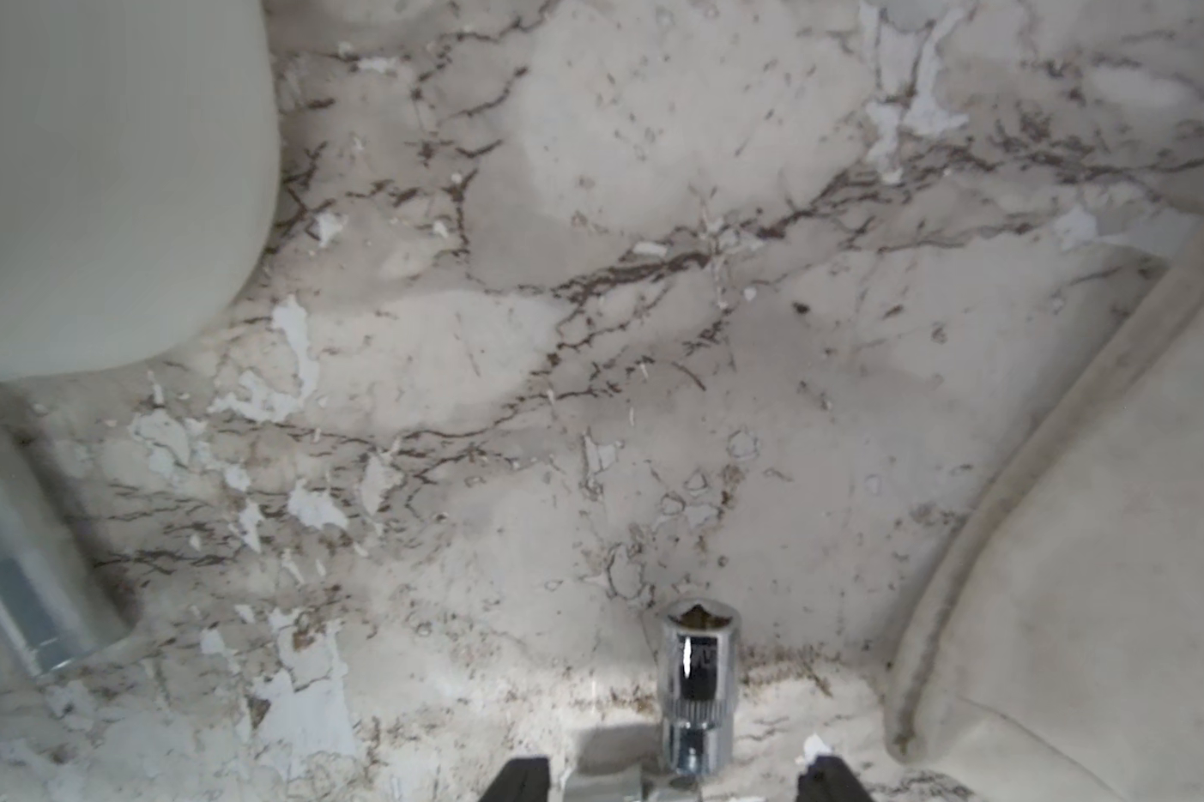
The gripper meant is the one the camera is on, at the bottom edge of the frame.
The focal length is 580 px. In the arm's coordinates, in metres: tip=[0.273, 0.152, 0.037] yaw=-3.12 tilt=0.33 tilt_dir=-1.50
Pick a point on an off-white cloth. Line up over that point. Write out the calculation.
Off-white cloth: pixel (1200, 563)
Where the gripper would land: (661, 717)
Gap right in the image ≈ 0.107 m
Gap up in the image ≈ 0.031 m
Image right, in the arm's axes = (cos(yaw), sin(yaw)) = (cos(-3.12), sin(-3.12)) = (-1.000, -0.022)
Image up, in the arm's axes = (-sin(yaw), cos(yaw)) = (0.022, -1.000)
Move = gap right × image right + gap up × image up = 0.107 × (-1.000, -0.022) + 0.031 × (0.022, -1.000) = (-0.106, -0.033) m
New position = tip + move = (0.273, 0.152) + (-0.106, -0.033) = (0.167, 0.119) m
Length of the move = √((-0.106)² + (-0.033)²) = 0.111 m
Lined up to begin with (within 0.02 m)? 0.111 ≥ 0.02, so no
